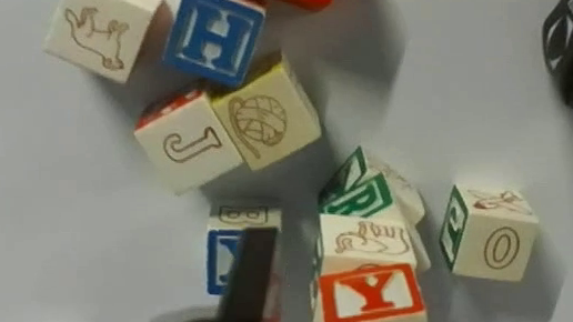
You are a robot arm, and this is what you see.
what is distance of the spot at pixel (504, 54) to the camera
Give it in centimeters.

From the viewpoint of this photo, the spot at pixel (504, 54) is 31.8 cm away.

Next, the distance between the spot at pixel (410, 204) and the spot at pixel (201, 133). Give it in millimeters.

distance from the spot at pixel (410, 204) to the spot at pixel (201, 133) is roughly 84 mm

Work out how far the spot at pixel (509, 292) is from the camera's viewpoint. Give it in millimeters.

In this image, the depth of the spot at pixel (509, 292) is roughly 359 mm.

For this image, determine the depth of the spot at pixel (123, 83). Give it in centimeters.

The spot at pixel (123, 83) lies at roughly 32.4 cm from the camera.

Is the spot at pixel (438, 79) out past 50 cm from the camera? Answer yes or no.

no

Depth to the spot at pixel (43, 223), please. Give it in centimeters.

From the lens, the spot at pixel (43, 223) is about 34.7 cm away.

